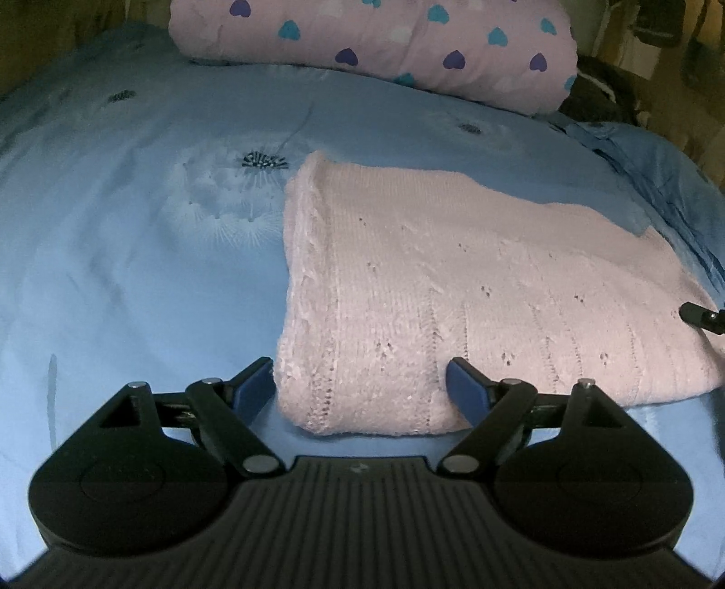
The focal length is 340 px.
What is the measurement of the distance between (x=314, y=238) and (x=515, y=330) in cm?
12.1

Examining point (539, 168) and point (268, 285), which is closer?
point (268, 285)

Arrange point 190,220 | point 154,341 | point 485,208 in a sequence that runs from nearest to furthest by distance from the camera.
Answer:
point 154,341 < point 190,220 < point 485,208

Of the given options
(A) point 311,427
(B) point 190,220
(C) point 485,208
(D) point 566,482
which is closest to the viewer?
(D) point 566,482

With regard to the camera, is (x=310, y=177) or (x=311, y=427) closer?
(x=311, y=427)

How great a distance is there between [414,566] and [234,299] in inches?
6.92

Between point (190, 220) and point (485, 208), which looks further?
point (485, 208)

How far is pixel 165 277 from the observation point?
0.188m

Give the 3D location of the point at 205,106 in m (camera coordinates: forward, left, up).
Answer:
(0.379, 0.213, 0.245)

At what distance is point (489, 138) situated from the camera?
472 millimetres

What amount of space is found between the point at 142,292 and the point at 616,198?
643 mm

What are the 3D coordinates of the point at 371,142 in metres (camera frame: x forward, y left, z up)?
(0.359, -0.011, 0.162)

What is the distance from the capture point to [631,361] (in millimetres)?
168

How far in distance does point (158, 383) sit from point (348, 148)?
28.9cm

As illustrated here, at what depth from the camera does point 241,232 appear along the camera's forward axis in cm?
22.6

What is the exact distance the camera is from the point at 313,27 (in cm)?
46.8

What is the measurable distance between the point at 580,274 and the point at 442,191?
136 mm

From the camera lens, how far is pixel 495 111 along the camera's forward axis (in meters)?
0.599

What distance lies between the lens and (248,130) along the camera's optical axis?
0.337 meters

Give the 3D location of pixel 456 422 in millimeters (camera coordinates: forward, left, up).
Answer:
(147, -45, -64)

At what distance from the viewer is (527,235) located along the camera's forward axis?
0.255 m

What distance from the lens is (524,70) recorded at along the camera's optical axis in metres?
0.516

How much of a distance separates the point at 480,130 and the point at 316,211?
425mm
